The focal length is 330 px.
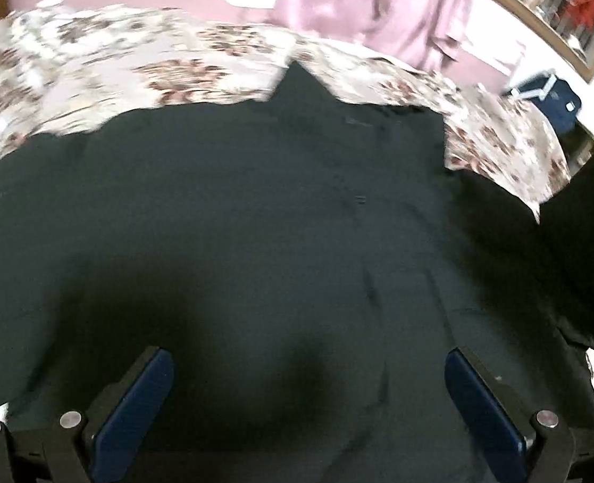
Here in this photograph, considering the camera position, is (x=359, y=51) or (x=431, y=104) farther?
(x=359, y=51)

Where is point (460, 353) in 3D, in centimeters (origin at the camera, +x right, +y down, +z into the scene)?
(5.4, 3.7, 9.3)

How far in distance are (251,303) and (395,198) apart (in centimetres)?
18.9

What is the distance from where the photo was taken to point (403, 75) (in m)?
0.902

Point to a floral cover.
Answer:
(22, 66)

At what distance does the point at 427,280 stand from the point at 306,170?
140 millimetres

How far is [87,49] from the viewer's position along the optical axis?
0.586 metres

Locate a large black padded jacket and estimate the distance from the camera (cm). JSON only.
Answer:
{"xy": [235, 226], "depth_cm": 21.6}

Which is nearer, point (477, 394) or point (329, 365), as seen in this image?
point (477, 394)

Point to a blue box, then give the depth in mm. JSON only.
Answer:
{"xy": [549, 93], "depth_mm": 973}

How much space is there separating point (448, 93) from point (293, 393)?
3.752 ft

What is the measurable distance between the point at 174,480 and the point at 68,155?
247 millimetres

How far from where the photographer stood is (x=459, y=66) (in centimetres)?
107.4

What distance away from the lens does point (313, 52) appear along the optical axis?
74.7 cm

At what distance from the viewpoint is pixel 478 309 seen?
9.89 inches

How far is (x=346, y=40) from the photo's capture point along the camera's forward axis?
3.201 ft

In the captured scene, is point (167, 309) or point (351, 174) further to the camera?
point (351, 174)

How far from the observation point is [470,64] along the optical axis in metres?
1.066

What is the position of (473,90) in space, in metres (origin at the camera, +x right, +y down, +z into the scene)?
(0.694, -0.614, 1.067)

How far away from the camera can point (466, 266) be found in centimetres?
27.9
